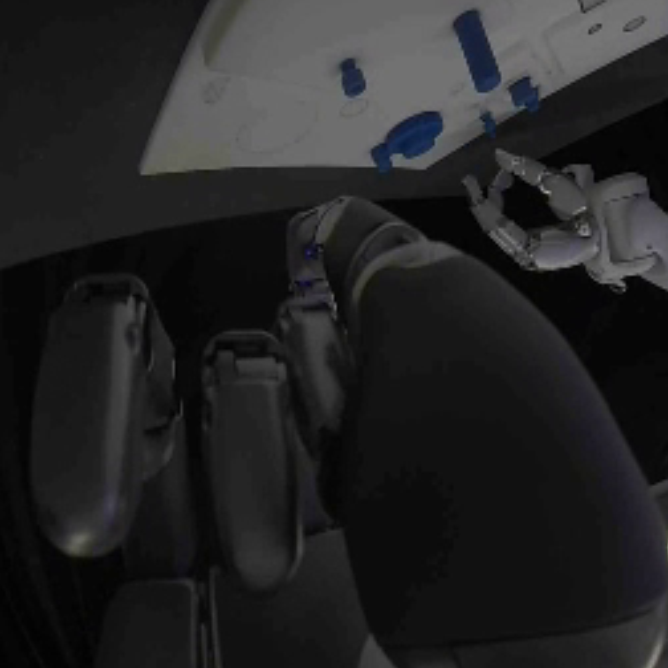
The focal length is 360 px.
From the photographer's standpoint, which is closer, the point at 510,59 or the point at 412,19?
the point at 412,19

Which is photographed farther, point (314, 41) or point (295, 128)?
point (295, 128)

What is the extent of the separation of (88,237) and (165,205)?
0.07m

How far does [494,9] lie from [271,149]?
18.5cm

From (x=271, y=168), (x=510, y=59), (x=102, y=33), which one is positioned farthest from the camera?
(x=271, y=168)

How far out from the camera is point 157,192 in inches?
10.50

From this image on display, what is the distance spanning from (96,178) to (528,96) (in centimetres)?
35.9

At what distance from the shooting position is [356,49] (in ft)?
0.54

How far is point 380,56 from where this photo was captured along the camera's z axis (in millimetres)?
179

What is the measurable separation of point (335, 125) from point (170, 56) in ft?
0.50

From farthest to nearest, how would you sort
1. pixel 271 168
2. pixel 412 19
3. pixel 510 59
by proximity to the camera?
pixel 271 168 → pixel 510 59 → pixel 412 19

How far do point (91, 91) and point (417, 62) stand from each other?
190mm

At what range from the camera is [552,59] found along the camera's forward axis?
0.797 ft

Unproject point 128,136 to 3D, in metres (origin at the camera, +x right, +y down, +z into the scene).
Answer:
(-0.129, -0.093, 0.189)

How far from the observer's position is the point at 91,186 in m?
0.21

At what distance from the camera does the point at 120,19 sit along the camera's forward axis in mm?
117

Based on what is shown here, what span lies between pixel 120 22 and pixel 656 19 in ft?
1.34

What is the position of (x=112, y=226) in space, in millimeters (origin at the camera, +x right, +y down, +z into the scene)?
(-195, -71, 277)

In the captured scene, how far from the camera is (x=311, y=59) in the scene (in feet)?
0.53

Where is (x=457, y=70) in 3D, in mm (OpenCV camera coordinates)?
(88, -158, 226)

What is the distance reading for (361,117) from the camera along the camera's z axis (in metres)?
0.27

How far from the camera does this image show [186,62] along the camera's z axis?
0.15 meters

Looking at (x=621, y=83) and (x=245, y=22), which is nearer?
(x=245, y=22)
